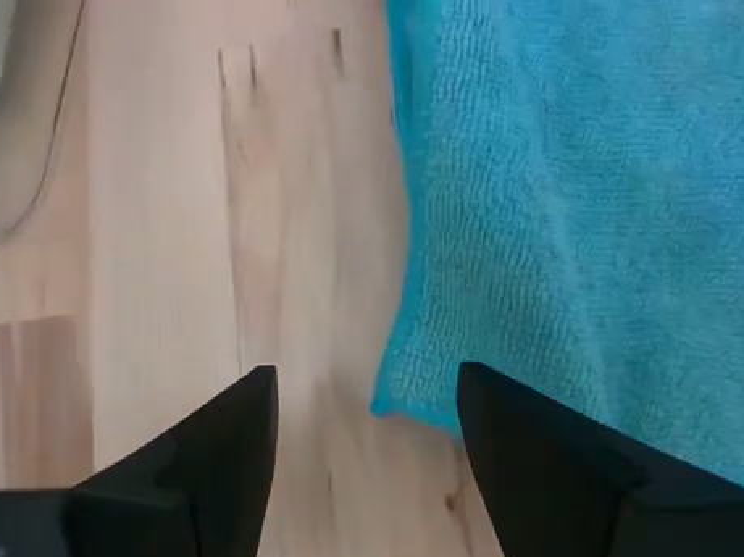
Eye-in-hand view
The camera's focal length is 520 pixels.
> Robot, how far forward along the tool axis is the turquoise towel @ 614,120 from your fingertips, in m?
0.048 meters.
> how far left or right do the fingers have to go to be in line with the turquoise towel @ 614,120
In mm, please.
69 millimeters to the right.
